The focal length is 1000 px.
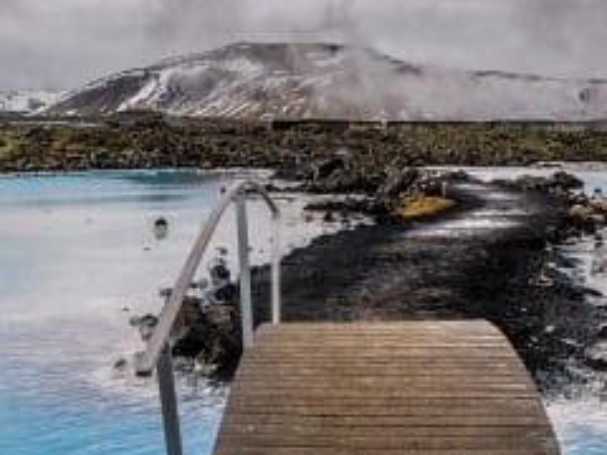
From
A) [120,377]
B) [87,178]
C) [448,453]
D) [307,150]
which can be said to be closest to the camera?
[448,453]

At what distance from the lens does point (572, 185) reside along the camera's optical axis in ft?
136

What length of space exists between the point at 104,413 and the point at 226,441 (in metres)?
5.92

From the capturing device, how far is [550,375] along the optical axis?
41.7 ft

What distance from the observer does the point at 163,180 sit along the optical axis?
53.2m

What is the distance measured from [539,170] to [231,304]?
137 ft

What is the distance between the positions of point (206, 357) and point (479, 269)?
26.3 ft

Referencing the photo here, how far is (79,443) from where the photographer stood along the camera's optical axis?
1155 cm

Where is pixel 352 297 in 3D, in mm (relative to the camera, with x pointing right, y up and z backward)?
(846, -1182, -16969)

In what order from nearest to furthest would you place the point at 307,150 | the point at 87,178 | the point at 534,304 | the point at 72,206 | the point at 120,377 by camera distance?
the point at 120,377 < the point at 534,304 < the point at 72,206 < the point at 87,178 < the point at 307,150

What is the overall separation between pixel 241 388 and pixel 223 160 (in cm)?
5575

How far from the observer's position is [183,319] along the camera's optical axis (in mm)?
14935

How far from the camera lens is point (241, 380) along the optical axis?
781 centimetres

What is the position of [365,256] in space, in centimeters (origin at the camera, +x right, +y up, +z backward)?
(136, -64, -2185)

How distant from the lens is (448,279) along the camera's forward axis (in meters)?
19.0

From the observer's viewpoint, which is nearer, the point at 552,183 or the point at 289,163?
the point at 552,183

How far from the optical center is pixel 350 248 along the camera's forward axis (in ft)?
75.9

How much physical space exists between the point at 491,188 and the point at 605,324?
26821mm

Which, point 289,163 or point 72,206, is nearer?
point 72,206

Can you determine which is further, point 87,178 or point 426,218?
point 87,178

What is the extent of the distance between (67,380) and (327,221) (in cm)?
1613

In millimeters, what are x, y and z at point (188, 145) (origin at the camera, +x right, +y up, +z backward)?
(-7894, 5661, -71409)

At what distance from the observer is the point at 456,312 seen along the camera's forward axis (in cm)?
1577
